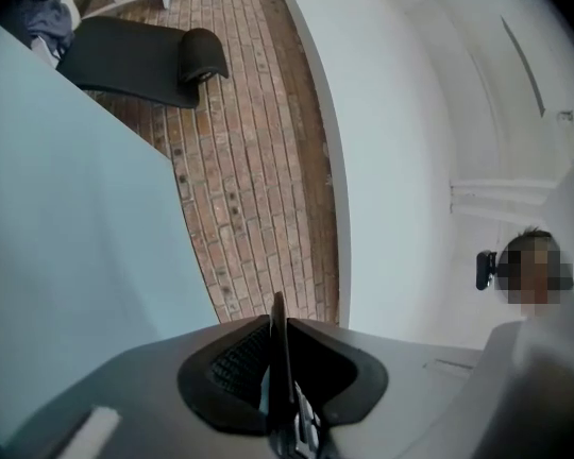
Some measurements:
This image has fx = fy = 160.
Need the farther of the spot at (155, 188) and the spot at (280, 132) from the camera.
Looks like the spot at (280, 132).

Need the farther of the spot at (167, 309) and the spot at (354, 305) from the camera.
Looks like the spot at (354, 305).

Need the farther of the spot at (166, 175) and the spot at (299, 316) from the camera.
Looks like the spot at (299, 316).

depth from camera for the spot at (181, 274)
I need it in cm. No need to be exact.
It's 43 cm away.

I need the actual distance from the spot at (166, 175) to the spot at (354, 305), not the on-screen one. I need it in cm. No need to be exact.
They're about 105 cm apart.

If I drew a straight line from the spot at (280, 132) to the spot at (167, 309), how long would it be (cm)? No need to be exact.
Around 76 cm.

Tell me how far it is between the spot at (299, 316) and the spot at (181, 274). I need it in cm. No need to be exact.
Roughly 69 cm.

